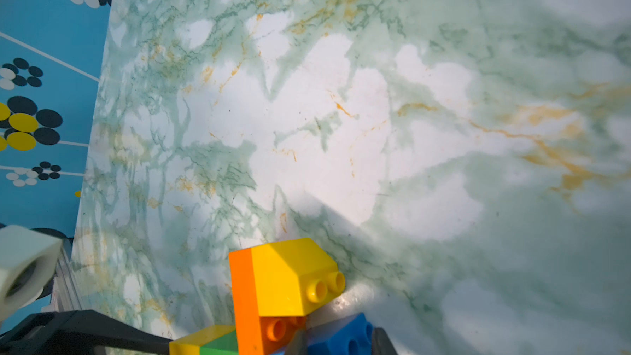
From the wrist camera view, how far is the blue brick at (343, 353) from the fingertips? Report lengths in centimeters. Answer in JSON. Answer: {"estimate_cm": 0.6}
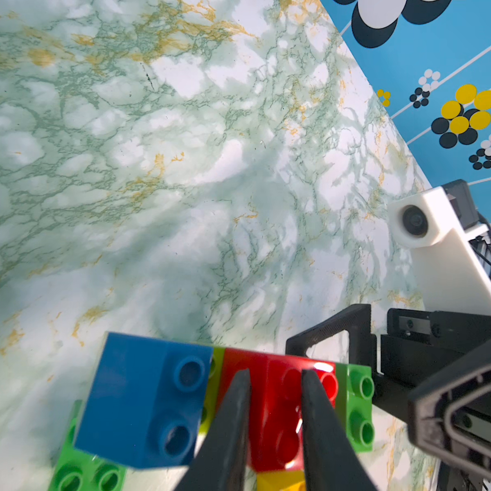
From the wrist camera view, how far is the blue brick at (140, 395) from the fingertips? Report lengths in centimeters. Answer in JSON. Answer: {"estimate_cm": 4.1}
